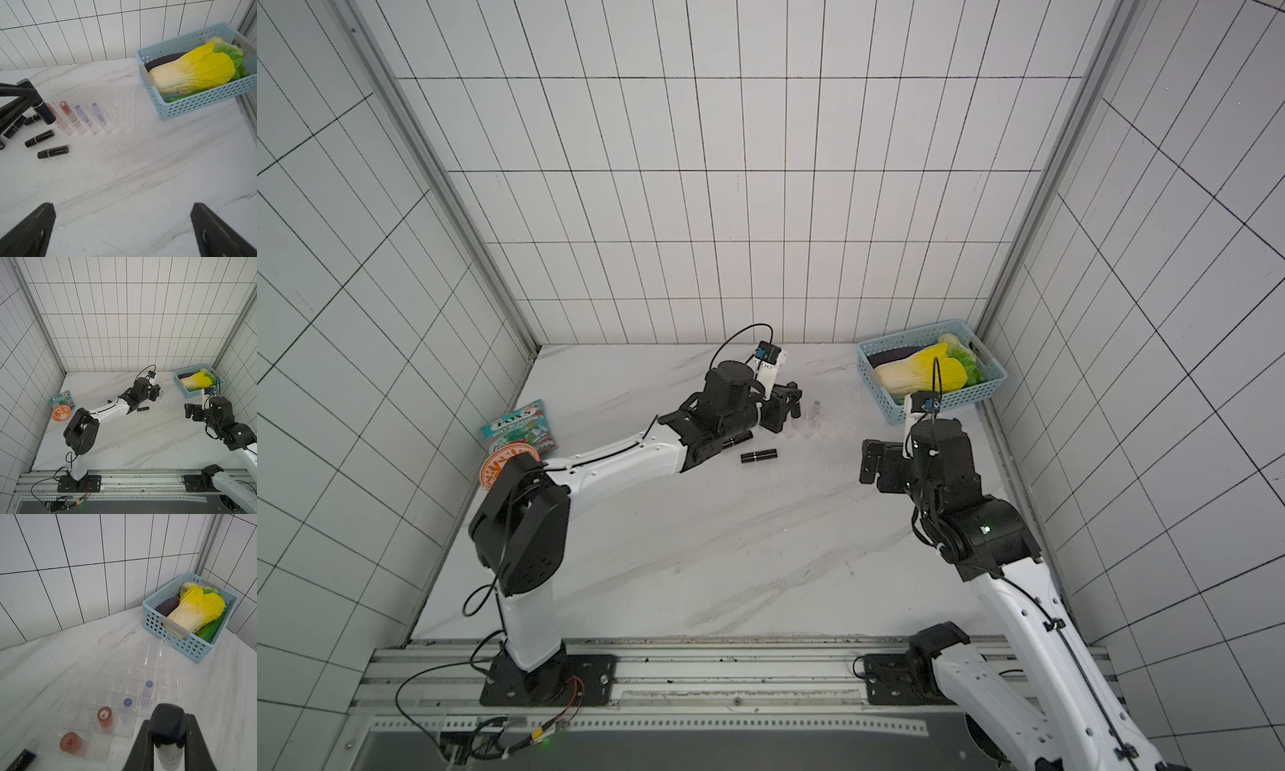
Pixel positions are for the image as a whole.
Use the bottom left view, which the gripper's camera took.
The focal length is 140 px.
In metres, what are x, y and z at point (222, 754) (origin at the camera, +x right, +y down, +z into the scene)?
(0.172, 0.194, 0.234)

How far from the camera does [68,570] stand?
354 millimetres

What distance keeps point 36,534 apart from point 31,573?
6.7 centimetres

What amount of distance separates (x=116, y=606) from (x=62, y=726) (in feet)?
1.072

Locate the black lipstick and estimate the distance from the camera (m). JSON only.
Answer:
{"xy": [167, 727], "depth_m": 0.075}

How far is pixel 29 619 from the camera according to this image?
378 millimetres

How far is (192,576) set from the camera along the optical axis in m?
0.504

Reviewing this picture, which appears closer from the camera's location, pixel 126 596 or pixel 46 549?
pixel 46 549

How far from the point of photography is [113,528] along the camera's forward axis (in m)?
0.340

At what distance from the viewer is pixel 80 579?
1.240 ft

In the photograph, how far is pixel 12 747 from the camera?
0.259 metres

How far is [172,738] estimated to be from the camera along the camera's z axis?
0.071m

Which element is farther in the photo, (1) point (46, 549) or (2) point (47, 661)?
(2) point (47, 661)

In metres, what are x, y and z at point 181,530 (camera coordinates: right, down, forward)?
(0.162, -0.319, 0.413)

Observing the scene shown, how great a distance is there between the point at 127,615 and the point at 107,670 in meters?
0.185

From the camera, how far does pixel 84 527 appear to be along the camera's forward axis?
31.5 cm

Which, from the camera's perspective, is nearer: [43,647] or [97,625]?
[43,647]

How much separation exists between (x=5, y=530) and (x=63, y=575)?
0.322 ft
